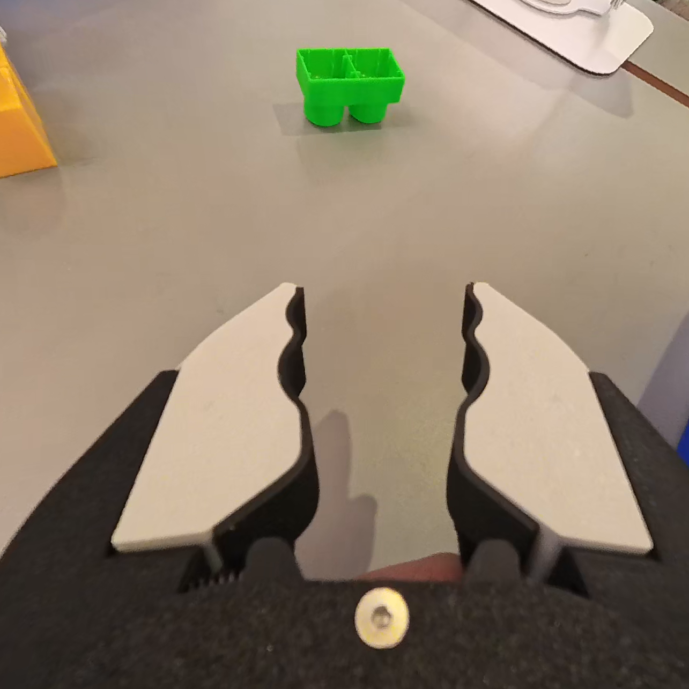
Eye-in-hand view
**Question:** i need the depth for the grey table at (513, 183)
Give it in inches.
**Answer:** ~11.5 in.

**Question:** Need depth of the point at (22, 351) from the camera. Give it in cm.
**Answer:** ~20.9 cm.

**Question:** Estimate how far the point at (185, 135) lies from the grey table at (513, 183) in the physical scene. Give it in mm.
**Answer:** ~222 mm.

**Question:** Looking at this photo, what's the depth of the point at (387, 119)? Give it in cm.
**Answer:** ~30.4 cm.

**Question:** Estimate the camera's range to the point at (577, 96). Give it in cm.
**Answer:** ~34.8 cm.

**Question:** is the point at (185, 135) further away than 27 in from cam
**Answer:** No.

